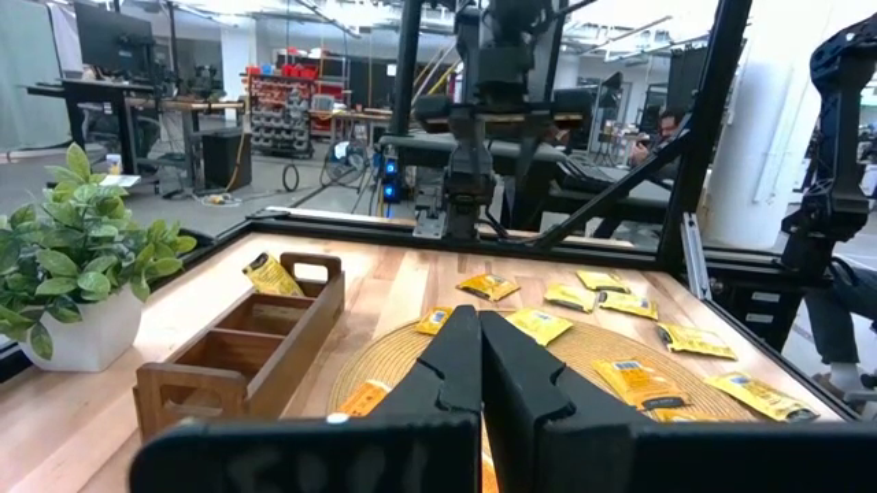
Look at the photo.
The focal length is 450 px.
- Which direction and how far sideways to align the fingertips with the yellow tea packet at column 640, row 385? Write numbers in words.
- nineteen centimetres to the right
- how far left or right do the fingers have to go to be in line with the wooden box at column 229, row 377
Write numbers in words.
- fifteen centimetres to the left
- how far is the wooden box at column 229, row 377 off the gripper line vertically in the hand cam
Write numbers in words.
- thirteen centimetres down
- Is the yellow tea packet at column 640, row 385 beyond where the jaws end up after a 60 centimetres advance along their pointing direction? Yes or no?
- no
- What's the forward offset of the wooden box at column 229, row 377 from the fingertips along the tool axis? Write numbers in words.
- fifteen centimetres
